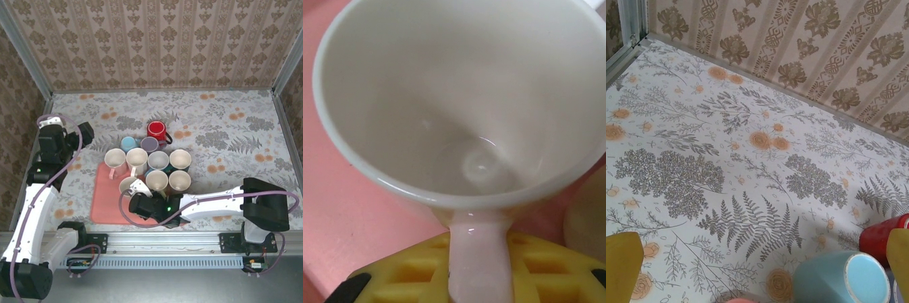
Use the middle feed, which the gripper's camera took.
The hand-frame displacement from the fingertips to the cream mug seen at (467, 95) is 0.5 cm left, 3.7 cm up and 5.9 cm forward.
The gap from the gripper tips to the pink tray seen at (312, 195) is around 11.5 cm.
